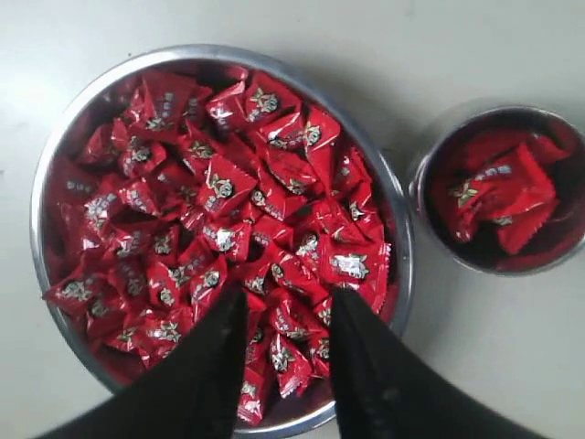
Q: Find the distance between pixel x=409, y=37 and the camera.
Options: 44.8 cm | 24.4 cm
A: 24.4 cm
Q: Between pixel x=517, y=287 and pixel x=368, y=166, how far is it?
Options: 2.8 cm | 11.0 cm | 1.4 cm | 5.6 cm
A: 11.0 cm
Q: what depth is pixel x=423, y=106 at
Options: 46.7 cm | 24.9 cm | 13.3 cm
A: 24.9 cm
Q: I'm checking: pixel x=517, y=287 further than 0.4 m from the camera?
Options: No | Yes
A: No
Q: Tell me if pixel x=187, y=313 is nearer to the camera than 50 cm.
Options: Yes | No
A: Yes
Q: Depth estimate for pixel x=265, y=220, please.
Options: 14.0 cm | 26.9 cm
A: 26.9 cm
